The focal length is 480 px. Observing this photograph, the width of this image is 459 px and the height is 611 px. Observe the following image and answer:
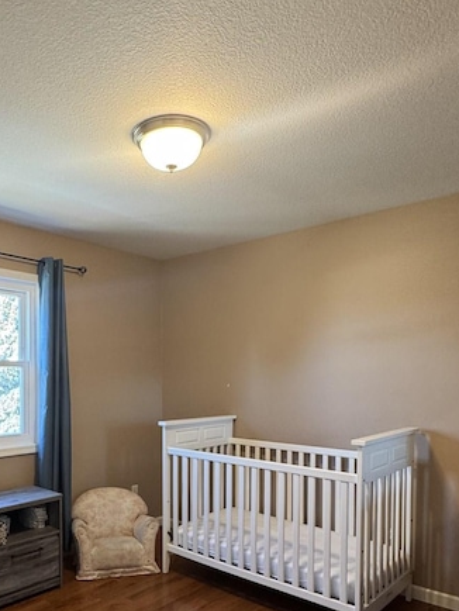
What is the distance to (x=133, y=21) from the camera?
5.15ft

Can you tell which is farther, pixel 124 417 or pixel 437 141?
pixel 124 417

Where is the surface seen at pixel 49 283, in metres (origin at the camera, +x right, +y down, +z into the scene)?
(-1.28, -0.14, 3.27)

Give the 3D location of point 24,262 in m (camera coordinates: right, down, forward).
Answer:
(-1.46, -0.29, 3.27)

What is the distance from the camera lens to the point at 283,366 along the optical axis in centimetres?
362

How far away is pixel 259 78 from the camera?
1913 millimetres

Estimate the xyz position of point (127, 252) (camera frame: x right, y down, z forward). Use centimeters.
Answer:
(-90, -41, 410)

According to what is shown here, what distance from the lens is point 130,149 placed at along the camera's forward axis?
7.73 ft

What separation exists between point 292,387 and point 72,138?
2226 mm

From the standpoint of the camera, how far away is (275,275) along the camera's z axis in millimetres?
3771

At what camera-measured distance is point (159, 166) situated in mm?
2198

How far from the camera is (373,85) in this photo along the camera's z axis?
2.04 m

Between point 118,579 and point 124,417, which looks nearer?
point 118,579

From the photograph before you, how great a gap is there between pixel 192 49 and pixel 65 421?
2409 millimetres

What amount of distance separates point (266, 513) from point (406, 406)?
1110mm

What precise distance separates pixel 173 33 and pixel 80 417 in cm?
268

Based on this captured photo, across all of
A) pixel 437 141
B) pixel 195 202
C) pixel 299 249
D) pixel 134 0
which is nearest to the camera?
pixel 134 0

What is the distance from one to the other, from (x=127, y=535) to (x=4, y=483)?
0.93 metres

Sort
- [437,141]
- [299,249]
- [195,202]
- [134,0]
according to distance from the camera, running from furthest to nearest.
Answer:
1. [299,249]
2. [195,202]
3. [437,141]
4. [134,0]

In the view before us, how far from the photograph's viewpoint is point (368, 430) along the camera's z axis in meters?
3.21

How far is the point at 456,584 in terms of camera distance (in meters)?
2.78

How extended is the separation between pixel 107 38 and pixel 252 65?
50 centimetres

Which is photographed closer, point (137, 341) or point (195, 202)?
point (195, 202)
